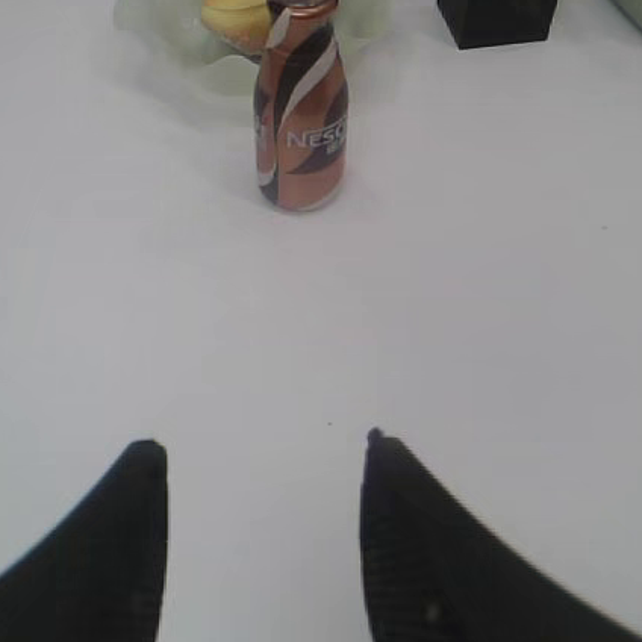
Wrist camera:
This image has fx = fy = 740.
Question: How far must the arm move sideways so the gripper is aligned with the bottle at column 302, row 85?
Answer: Right by 2.5 centimeters

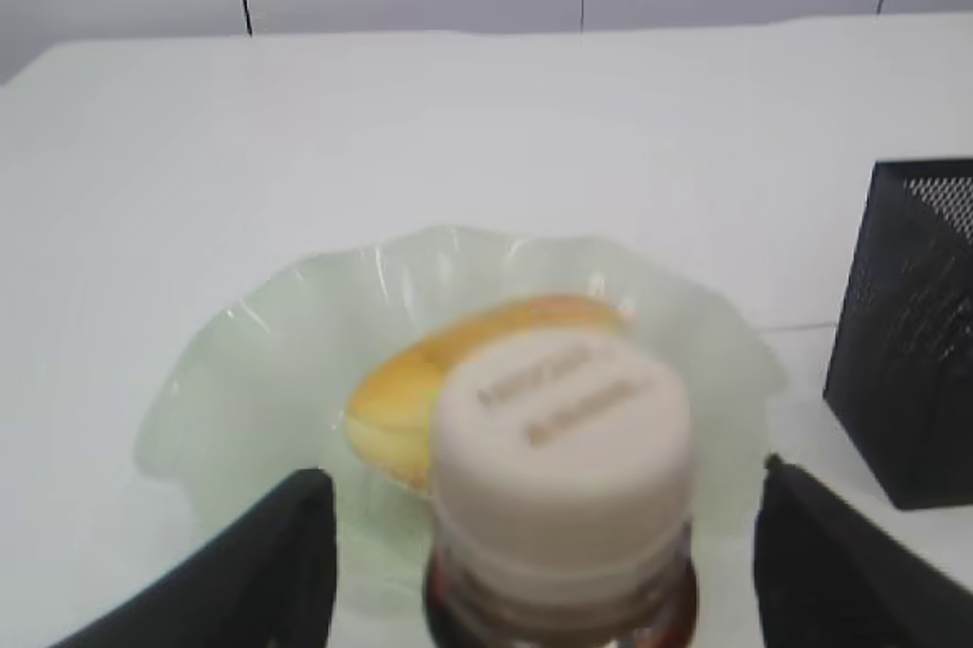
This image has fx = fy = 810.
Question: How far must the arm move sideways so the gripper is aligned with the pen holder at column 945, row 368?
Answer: Right by 13.9 centimeters

